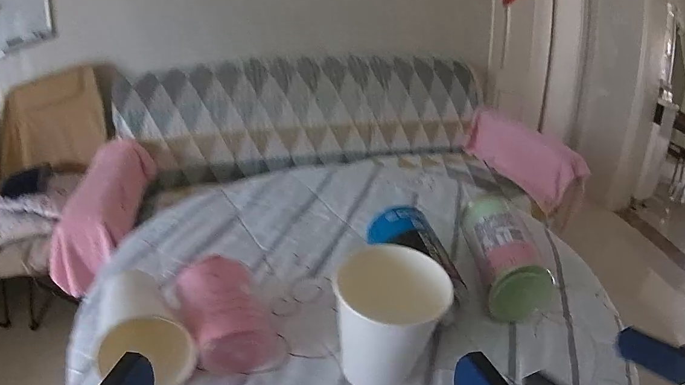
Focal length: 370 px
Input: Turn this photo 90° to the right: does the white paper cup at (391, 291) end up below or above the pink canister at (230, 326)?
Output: Below.
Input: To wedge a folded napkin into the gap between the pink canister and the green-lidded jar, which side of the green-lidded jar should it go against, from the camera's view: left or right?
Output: Left.
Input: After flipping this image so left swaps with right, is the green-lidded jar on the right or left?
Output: Left.
